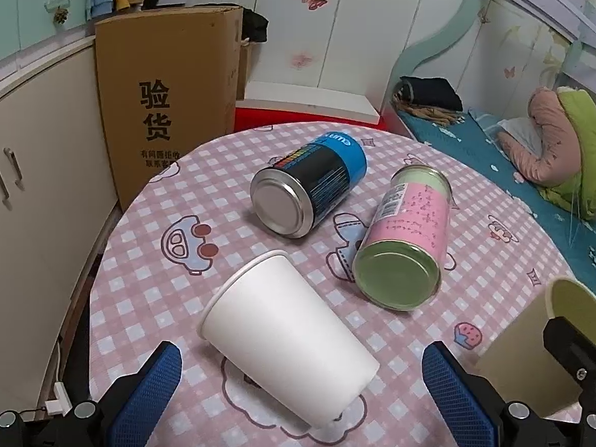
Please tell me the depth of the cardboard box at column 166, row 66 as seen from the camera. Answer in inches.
29.6 in
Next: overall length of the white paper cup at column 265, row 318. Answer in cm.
8.7 cm
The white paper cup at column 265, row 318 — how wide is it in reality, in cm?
5.7 cm
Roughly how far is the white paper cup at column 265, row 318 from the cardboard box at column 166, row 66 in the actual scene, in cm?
93.0 cm
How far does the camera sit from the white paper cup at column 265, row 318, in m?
0.152 m
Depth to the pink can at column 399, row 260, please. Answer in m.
0.207 m
